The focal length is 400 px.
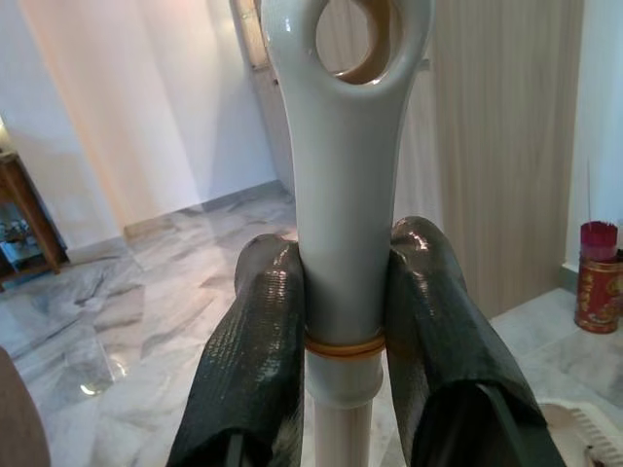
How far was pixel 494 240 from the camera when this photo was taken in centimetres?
108.1

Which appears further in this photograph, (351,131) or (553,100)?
(553,100)

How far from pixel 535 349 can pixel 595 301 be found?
0.639 ft

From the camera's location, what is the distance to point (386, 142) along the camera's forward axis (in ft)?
0.247

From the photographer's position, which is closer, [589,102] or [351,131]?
[351,131]

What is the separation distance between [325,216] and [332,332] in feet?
0.087

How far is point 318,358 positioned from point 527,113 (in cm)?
107.5

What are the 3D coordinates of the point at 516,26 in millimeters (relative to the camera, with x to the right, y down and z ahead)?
(453, -464, 886)

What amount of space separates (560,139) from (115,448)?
1.411 metres

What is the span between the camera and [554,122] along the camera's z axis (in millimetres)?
1014

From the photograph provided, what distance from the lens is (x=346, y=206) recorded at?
0.258ft

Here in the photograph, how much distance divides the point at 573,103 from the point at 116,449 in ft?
4.834

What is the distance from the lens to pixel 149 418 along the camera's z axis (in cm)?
108.0

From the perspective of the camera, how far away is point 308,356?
96 mm

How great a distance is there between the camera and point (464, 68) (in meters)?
0.878

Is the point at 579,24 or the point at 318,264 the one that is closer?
the point at 318,264

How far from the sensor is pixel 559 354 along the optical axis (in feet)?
3.339

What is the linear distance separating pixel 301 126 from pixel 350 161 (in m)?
0.011

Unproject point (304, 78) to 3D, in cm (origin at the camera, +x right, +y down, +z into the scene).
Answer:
(-0.2, -2.5, 6.5)

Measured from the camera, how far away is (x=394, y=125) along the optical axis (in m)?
0.074

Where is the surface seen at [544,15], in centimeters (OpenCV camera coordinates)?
(52.4, -49.8, 90.1)
